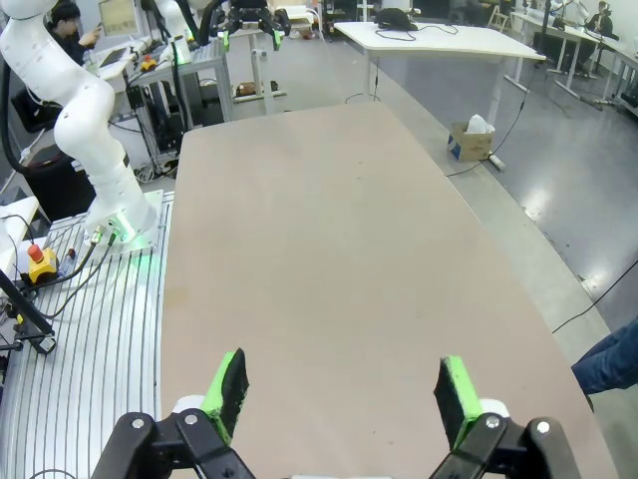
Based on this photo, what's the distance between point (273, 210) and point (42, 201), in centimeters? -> roughly 213.0 centimeters
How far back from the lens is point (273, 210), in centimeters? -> It's 70.2 centimeters away.
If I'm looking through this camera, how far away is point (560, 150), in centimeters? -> Depth: 252.5 centimeters.
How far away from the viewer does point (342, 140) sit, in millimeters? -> 876 millimeters.
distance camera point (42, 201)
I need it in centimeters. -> 186.9 centimeters from the camera.
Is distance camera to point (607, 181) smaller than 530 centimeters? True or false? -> true
